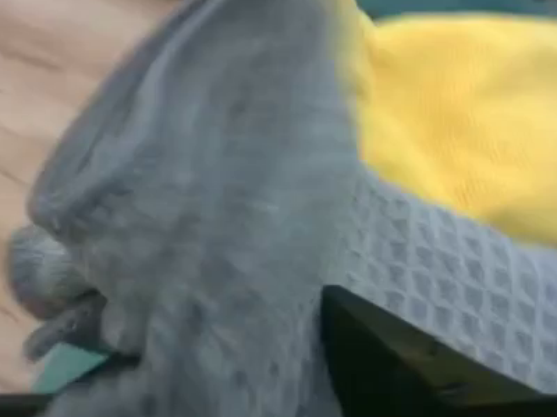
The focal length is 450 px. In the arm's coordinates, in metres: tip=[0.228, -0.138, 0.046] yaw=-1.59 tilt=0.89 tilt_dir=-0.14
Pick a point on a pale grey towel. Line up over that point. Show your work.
Pale grey towel: at (223, 180)
Going straight down, the gripper lands at: (269, 299)
Offset right in the image ≈ -0.012 m
Offset up in the image ≈ 0.026 m
Image right, in the arm's axes = (cos(yaw), sin(yaw)) = (cos(-1.59), sin(-1.59)) = (-0.019, -1.000)
Image up, in the arm's axes = (-sin(yaw), cos(yaw)) = (1.000, -0.019)
Move = offset right × image right + offset up × image up = -0.012 × (-0.019, -1.000) + 0.026 × (1.000, -0.019) = (0.026, 0.012) m
Goal = tip + move = (0.228, -0.138) + (0.026, 0.012) = (0.254, -0.126) m
Distance to move = √(0.026² + 0.012²) = 0.029 m
Lined up already (within 0.02 m)? 0.029 ≥ 0.02, so no
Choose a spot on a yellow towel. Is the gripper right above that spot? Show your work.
Yellow towel: at (488, 124)
Going straight down, the gripper lands at: (269, 299)
Offset right in the image ≈ 0.090 m
Offset up in the image ≈ 0.078 m
Image right, in the arm's axes = (cos(yaw), sin(yaw)) = (cos(-1.59), sin(-1.59)) = (-0.019, -1.000)
Image up, in the arm's axes = (-sin(yaw), cos(yaw)) = (1.000, -0.019)
Move = offset right × image right + offset up × image up = 0.090 × (-0.019, -1.000) + 0.078 × (1.000, -0.019) = (0.076, -0.091) m
Goal = tip + move = (0.228, -0.138) + (0.076, -0.091) = (0.304, -0.229) m
Distance to move = √(0.076² + (-0.091)²) = 0.119 m
Lined up (within 0.02 m)? 0.119 ≥ 0.02, so no
